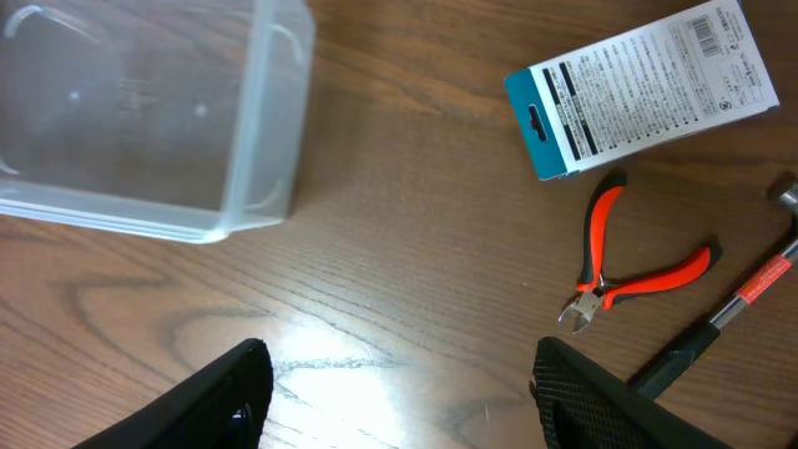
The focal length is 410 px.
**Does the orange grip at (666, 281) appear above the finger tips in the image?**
Yes

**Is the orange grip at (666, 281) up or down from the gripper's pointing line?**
Down

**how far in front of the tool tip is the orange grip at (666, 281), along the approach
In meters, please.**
~0.152 m

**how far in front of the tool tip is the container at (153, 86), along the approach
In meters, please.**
~0.272 m

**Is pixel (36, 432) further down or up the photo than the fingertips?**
Down

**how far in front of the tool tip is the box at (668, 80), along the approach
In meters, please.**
~0.195 m

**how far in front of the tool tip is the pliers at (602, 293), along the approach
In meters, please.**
~0.157 m

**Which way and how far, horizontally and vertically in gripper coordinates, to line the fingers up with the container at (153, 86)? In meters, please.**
0.199 m left and 0.036 m up

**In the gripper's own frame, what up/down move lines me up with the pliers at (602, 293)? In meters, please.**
0.085 m down

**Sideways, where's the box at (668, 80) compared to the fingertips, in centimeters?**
17.0 cm right

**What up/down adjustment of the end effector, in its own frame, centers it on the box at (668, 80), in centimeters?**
4.8 cm up

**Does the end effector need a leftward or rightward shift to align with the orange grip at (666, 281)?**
Right

